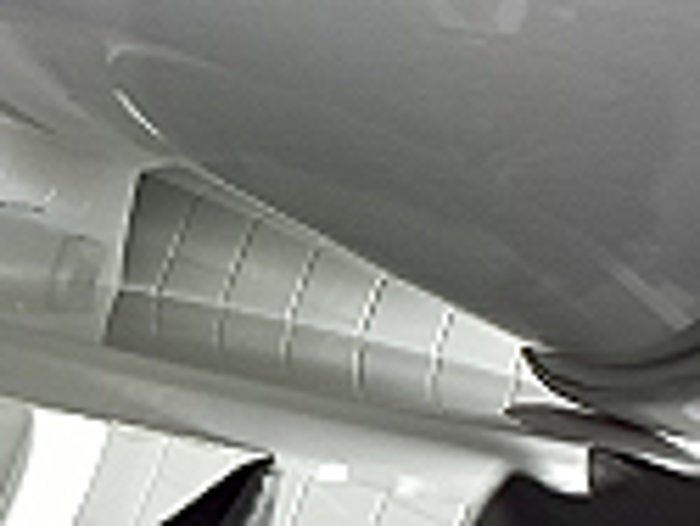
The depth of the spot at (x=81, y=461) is 47.7 centimetres.
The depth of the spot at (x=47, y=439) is 42.8 centimetres.
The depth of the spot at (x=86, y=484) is 49.3 centimetres.
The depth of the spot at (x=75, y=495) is 48.5 centimetres.
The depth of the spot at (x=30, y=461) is 42.3 centimetres.
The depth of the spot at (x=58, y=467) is 45.2 centimetres.
